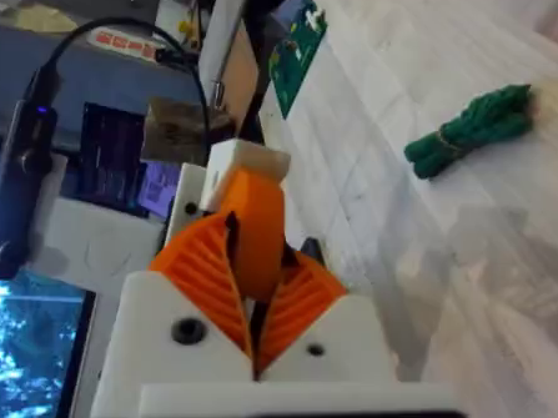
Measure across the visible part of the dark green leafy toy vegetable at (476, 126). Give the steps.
True span ≈ 9.2 cm
Edge pixels: (407, 160), (532, 100)
Apparent span = √((532 - 407)² + (160 - 100)²) = 139 px
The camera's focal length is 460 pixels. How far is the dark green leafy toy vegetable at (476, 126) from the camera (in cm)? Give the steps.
Distance from the camera = focal length · true span / apparent span = 460 · 9.2 / 139 = 30.4 cm
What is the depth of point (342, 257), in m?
0.47
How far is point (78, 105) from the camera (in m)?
3.09
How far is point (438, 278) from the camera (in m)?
0.33
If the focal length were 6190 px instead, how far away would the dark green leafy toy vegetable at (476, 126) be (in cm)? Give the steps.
Distance from the camera = focal length · true span / apparent span = 6190 · 9.2 / 139 = 409.7 cm
